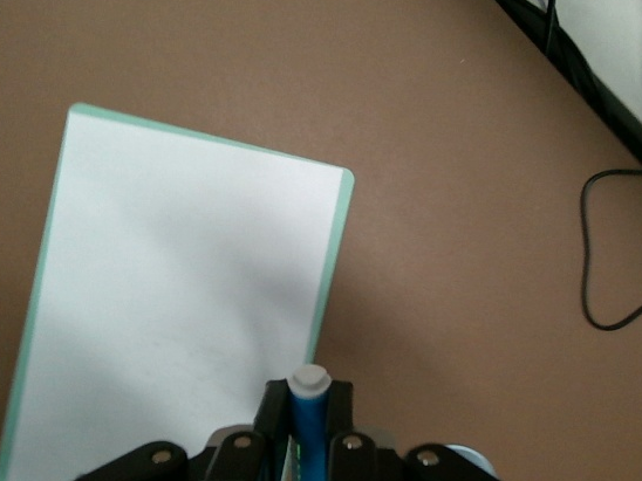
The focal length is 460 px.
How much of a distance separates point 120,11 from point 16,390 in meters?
0.303

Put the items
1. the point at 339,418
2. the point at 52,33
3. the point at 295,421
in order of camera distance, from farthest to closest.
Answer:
the point at 52,33 → the point at 295,421 → the point at 339,418

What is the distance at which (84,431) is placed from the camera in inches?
14.24

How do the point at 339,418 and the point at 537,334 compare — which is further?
the point at 537,334

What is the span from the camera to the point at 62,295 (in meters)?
0.357

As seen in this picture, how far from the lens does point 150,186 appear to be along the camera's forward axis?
354 millimetres

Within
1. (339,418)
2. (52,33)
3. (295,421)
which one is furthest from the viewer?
(52,33)

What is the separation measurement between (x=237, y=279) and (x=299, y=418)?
215 millimetres

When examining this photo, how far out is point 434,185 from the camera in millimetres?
360

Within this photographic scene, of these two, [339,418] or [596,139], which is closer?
[339,418]

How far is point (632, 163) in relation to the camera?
362mm

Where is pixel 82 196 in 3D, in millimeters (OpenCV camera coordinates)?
(-182, -34, 353)

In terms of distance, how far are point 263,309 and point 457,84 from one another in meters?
0.236

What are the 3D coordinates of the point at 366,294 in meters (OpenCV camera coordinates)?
(0.037, 0.043, 0.363)

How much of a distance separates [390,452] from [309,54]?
12.19 inches

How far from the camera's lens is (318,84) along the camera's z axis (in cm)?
35.5

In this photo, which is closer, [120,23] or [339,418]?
[339,418]

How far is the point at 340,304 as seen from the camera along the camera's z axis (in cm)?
36.3

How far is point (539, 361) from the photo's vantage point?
36.9 centimetres

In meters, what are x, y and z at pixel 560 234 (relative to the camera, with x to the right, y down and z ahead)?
(0.198, -0.005, 0.364)

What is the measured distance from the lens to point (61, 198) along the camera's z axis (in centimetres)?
35.3

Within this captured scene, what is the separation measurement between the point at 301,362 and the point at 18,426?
227 mm

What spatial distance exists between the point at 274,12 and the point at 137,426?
13.47 inches
